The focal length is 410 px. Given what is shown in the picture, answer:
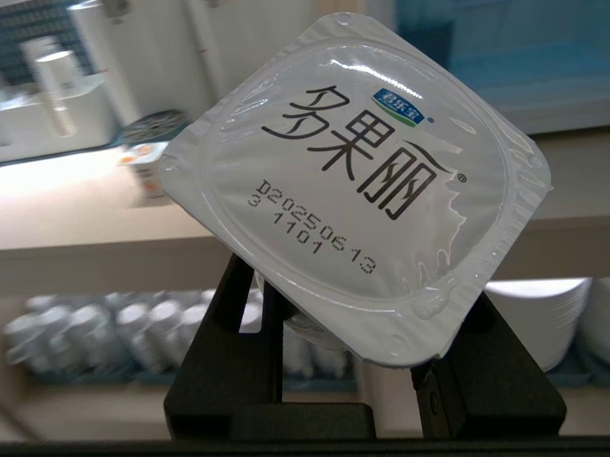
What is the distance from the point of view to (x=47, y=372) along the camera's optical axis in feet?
3.14

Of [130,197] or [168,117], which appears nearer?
[130,197]

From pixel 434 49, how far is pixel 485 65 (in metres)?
0.10

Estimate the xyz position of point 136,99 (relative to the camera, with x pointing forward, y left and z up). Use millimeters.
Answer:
(728, 296, 227)

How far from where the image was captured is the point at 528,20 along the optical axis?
2.092ft

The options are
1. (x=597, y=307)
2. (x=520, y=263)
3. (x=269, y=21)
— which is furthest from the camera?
(x=597, y=307)

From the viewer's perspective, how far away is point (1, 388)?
0.91 meters

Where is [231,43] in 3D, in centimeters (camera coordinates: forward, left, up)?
(65.4, 11.6, 29.2)

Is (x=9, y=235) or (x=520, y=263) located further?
(x=9, y=235)

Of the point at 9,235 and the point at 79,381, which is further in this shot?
the point at 79,381

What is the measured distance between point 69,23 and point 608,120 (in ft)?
2.92

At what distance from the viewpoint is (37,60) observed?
71.9 cm

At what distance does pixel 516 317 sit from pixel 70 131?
862mm

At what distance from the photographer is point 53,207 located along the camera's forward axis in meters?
0.63

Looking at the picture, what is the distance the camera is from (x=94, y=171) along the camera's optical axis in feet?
2.35

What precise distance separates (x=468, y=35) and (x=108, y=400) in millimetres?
1020

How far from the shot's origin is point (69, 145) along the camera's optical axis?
0.79 metres

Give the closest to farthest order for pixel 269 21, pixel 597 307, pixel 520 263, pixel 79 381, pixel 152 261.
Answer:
pixel 520 263 → pixel 152 261 → pixel 269 21 → pixel 597 307 → pixel 79 381

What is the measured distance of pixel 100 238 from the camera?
537 mm

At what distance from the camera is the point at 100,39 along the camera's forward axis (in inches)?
26.49

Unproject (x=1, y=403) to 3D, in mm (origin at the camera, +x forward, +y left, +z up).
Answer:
(907, 670, -387)

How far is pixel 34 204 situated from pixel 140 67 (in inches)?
11.04

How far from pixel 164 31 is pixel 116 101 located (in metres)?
0.16
